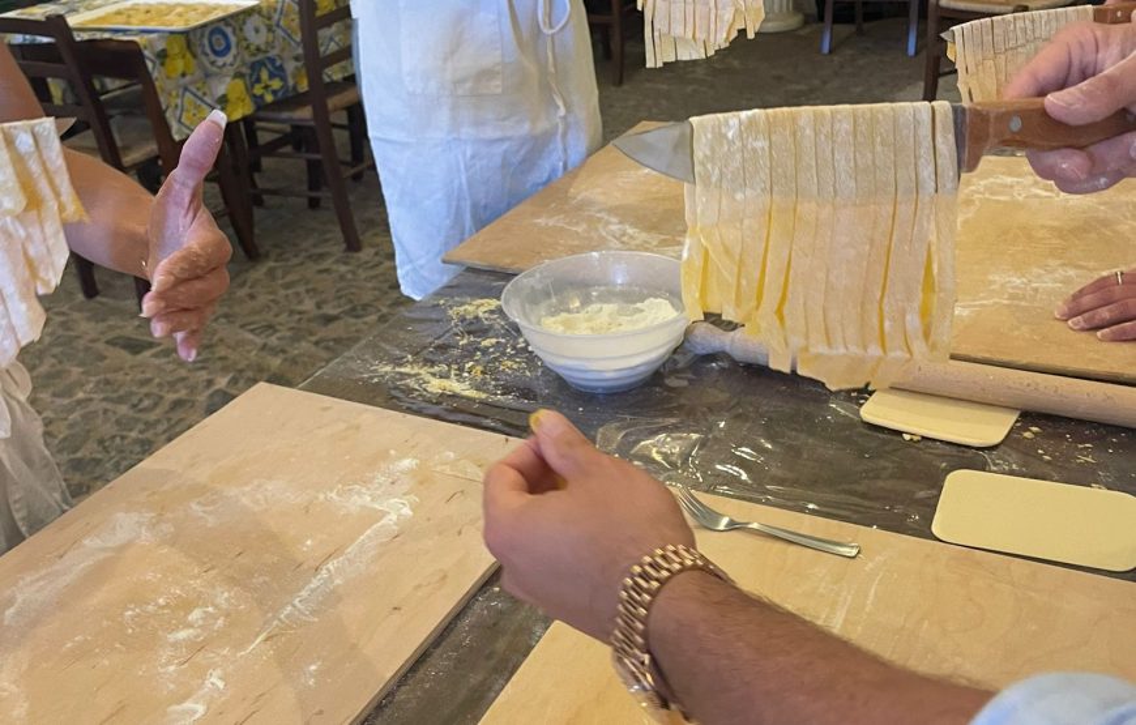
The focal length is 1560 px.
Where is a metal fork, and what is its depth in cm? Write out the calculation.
Pixel: (777, 532)
Endpoints: (679, 503), (857, 554)
Span in pixels = sqrt((857 - 679)^2 + (554 - 503)^2) = 185 px
True span ≈ 17.0 cm
Depth = focal length * true span / span in pixels = 1560 * 17.0 / 185 = 143.4 cm
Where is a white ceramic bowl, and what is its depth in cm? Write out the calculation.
Pixel: (599, 288)
Endpoints: (502, 307), (686, 324)
Span in pixels = sqrt((686 - 502)^2 + (324 - 307)^2) = 185 px
True span ≈ 21.0 cm
Depth = focal length * true span / span in pixels = 1560 * 21.0 / 185 = 177.1 cm
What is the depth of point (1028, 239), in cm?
192.7
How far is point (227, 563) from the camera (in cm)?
144.5
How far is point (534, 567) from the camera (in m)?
1.151
